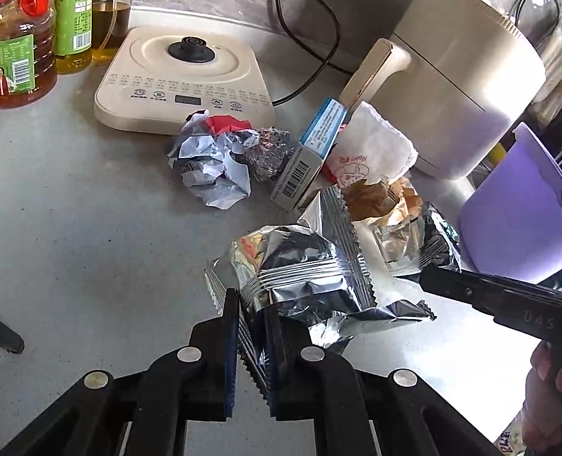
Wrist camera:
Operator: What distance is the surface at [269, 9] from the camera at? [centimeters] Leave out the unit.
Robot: 35.5
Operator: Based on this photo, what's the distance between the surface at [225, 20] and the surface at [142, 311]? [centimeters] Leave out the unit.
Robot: 39.8
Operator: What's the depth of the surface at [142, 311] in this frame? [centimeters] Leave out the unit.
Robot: 15.8
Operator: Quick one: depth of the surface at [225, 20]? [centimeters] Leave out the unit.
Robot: 35.3
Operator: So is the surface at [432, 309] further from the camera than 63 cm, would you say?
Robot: no
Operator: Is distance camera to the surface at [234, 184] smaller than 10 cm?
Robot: no
